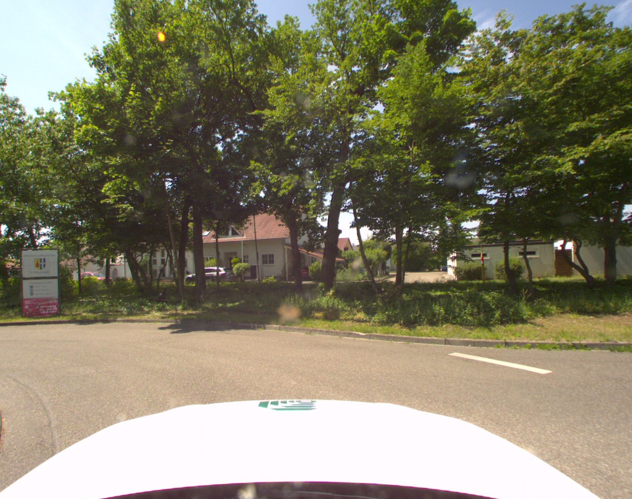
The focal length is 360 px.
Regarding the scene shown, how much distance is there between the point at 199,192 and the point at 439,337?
924cm

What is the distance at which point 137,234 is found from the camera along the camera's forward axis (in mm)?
17260

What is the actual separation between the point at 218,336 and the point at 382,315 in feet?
13.4

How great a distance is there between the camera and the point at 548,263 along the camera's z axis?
24943mm

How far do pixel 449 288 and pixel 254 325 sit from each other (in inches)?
353

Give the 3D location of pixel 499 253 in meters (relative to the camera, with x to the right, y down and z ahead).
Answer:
(12.31, 0.34, 25.80)

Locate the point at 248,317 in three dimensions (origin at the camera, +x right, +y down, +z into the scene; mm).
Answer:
(-2129, 2075, 10803)

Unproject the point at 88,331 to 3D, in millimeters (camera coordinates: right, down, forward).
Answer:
(-6353, 2258, 9242)

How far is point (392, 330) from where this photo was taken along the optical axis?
7.96 metres

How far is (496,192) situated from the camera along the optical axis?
1240 cm

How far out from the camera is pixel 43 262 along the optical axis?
1277 centimetres

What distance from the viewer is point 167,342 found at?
7.63 meters

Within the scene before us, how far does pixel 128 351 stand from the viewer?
6.73 m

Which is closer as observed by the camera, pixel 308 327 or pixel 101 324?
pixel 308 327

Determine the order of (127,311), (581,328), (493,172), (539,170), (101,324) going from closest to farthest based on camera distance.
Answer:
1. (581,328)
2. (539,170)
3. (101,324)
4. (493,172)
5. (127,311)

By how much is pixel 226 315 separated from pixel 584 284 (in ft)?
42.5

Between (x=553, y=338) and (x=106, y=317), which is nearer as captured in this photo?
(x=553, y=338)

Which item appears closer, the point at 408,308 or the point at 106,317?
the point at 408,308

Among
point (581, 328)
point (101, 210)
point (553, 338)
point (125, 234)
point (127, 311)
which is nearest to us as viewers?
point (553, 338)

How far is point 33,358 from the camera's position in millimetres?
6097

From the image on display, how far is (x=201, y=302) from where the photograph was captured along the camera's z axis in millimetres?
14353

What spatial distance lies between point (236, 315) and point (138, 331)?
3.17 meters

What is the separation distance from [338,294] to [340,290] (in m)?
0.73
